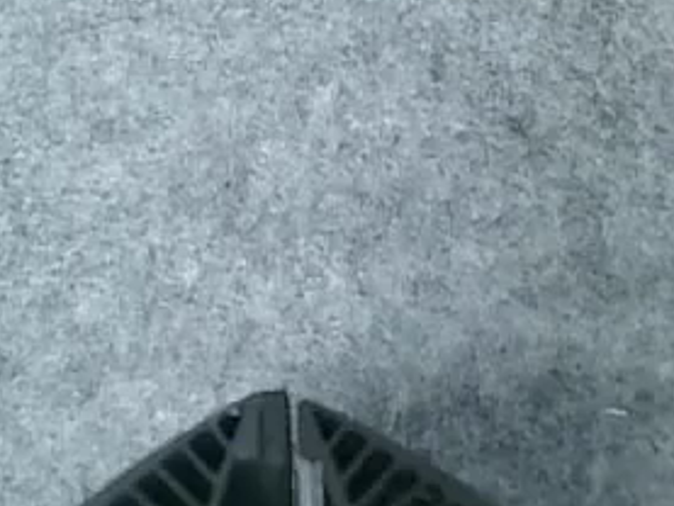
Q: Check if the surface at [534, 458] is closer to camera than the surface at [633, 54].
A: yes
Q: Please tell me the depth of the surface at [178, 122] as seen from the camera. In inches, please.
A: 8 inches
Q: The surface at [536, 424] and the surface at [670, 3]: which of them is farther from the lens?
A: the surface at [670, 3]
